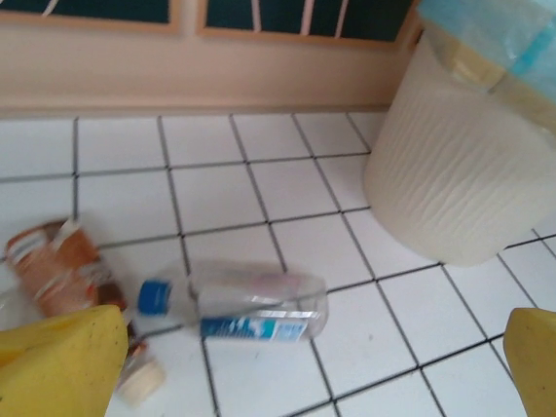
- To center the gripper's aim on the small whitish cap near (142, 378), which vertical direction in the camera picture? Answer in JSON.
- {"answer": "down"}
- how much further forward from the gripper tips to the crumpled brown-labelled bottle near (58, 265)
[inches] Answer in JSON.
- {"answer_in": 6.8}
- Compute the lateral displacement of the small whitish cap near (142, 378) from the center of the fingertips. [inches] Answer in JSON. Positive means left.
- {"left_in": 5.1}
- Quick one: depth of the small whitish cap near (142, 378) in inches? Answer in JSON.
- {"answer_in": 11.4}
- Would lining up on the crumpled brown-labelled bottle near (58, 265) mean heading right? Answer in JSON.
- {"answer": false}
